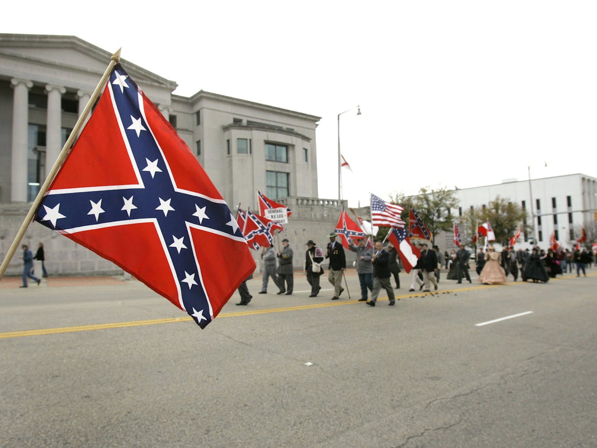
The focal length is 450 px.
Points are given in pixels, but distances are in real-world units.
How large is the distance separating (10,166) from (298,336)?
107 ft

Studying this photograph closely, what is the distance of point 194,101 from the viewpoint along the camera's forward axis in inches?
1635

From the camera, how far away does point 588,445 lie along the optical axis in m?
3.89

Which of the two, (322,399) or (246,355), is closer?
(322,399)

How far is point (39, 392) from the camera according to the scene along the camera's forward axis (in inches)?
181

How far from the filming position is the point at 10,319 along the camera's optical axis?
867 centimetres

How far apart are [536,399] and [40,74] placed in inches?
1387

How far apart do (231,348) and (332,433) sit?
3081mm

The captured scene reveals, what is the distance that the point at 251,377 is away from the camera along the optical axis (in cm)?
530

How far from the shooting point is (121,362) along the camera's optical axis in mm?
5813

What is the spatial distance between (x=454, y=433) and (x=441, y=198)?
106 feet

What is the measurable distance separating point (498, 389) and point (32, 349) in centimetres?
619

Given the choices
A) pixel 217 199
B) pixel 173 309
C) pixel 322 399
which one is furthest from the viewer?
pixel 173 309

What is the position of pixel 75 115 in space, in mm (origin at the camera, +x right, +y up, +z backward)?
(-17914, 8696, -35278)

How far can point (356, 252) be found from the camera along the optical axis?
572 inches

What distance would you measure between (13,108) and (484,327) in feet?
114

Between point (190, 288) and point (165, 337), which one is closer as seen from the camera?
point (190, 288)

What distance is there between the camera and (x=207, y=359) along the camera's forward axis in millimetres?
6034

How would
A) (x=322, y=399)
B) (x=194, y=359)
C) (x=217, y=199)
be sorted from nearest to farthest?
(x=217, y=199) < (x=322, y=399) < (x=194, y=359)

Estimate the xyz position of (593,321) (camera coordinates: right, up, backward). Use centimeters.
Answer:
(645, -212, -1013)

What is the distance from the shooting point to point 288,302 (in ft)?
40.8

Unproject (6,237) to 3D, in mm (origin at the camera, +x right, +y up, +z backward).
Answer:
(-14446, -688, -21506)

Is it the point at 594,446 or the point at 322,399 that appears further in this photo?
the point at 322,399
